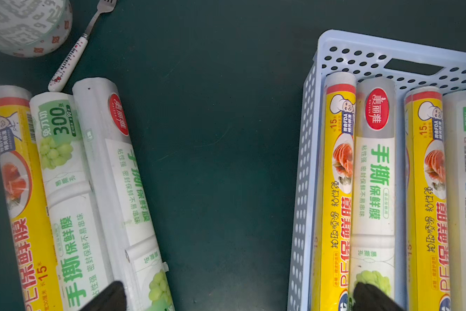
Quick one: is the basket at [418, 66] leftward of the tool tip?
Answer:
no
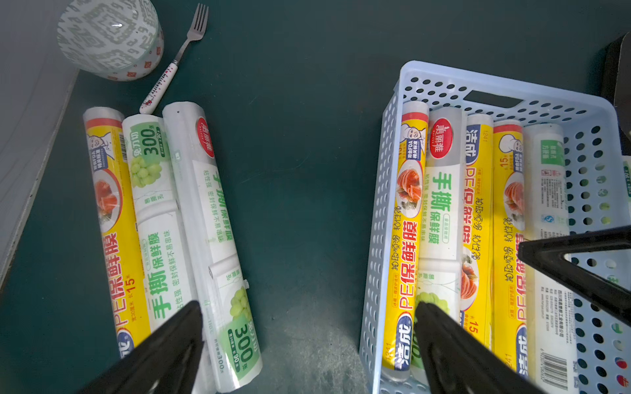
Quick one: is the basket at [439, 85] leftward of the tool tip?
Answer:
no
